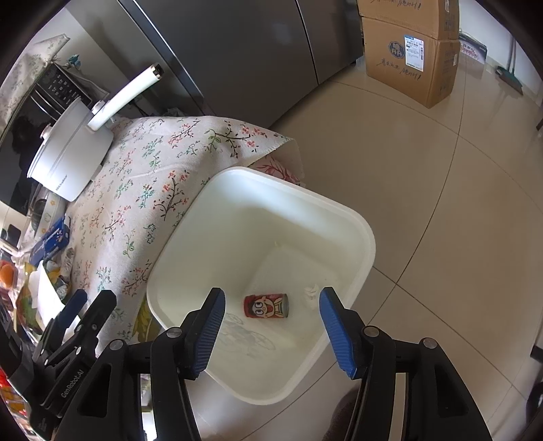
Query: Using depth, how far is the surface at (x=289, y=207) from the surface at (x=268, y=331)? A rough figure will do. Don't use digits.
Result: Twenty-six centimetres.
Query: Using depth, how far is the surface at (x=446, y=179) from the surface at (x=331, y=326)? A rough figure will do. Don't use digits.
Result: Sixty centimetres.
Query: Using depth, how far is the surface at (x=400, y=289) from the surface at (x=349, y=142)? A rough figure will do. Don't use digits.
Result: Forty-three centimetres.
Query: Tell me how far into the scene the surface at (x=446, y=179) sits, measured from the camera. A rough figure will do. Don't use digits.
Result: Forty-two centimetres.
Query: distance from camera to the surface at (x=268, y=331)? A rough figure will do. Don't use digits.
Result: Thirty-nine centimetres.
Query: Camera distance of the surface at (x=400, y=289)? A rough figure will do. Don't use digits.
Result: Thirty-nine centimetres.
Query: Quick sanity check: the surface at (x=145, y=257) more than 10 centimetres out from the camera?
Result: Yes.
